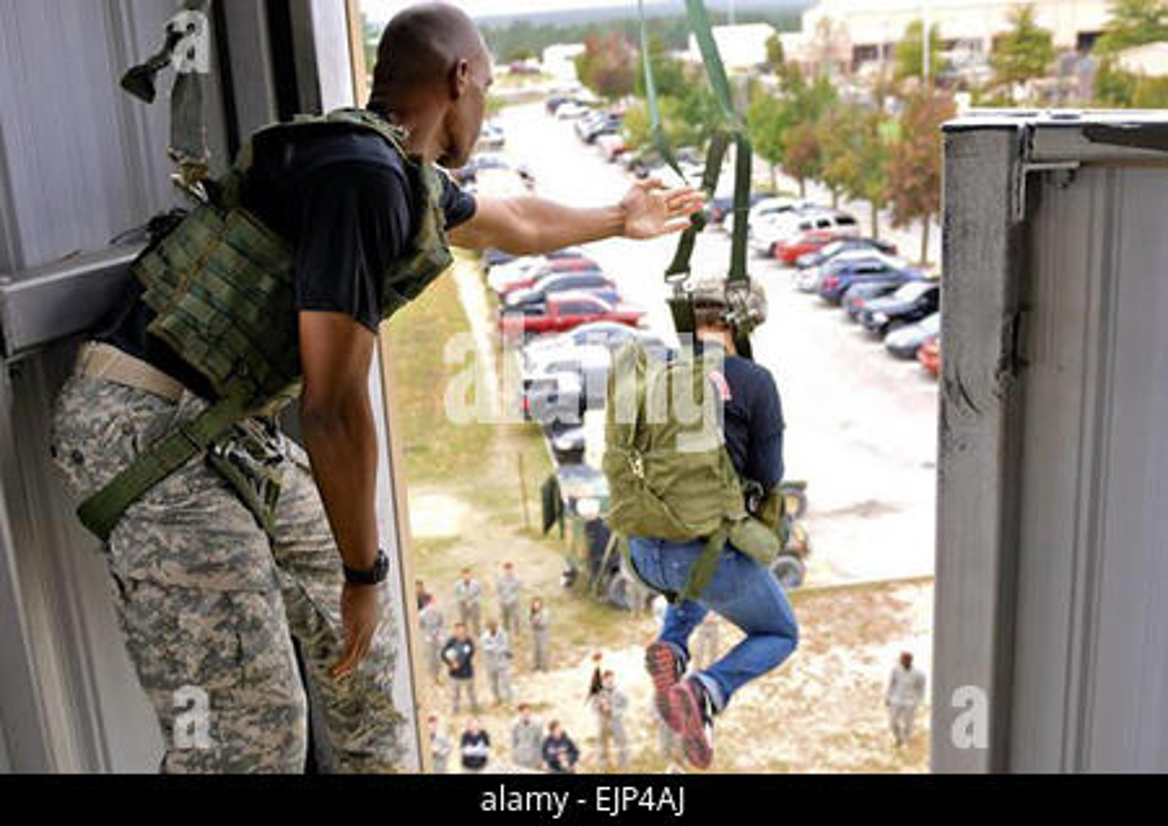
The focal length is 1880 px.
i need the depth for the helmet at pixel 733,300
478.7 cm
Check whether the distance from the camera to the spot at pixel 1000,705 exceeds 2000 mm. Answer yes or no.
yes
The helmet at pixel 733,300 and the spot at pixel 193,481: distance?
141.8 cm
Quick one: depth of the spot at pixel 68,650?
469.7 cm
